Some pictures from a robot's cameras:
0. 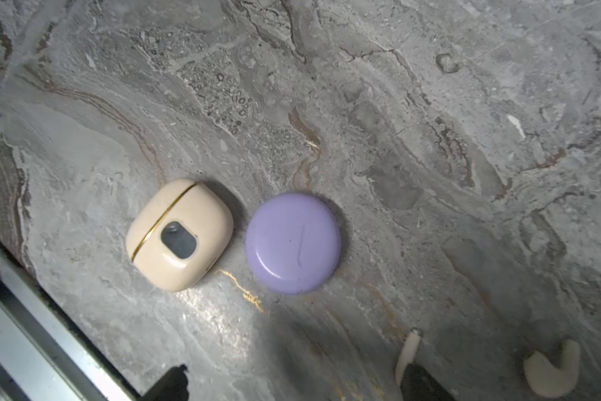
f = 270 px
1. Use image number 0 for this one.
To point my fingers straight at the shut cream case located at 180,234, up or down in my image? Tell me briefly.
Up, in its own frame.
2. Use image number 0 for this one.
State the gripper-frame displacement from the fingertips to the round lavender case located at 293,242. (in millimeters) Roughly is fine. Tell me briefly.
Move 1 millimeter right, 21 millimeters up and 54 millimeters forward.
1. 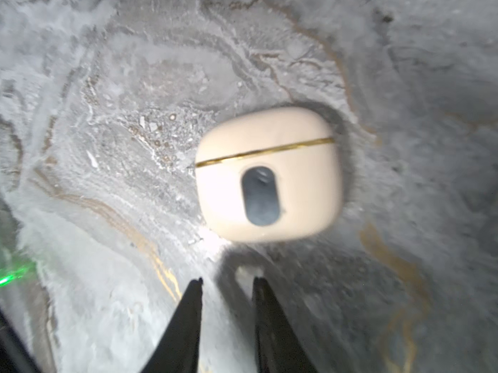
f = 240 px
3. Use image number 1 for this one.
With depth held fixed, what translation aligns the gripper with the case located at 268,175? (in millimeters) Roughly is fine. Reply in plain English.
15 millimeters right and 46 millimeters up in the gripper's own frame.
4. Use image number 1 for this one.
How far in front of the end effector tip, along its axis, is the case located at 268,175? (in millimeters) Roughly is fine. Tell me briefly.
Around 8 millimeters to go.
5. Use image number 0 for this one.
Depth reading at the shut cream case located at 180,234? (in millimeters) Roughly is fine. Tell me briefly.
Estimated at 137 millimeters.
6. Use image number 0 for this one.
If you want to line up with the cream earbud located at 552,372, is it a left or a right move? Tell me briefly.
Right, that's it.
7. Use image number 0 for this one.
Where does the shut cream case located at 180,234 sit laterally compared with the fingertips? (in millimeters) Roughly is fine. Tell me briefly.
Close to 56 millimeters left.
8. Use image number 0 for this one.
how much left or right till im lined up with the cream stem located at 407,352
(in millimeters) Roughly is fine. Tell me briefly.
59 millimeters right or so.
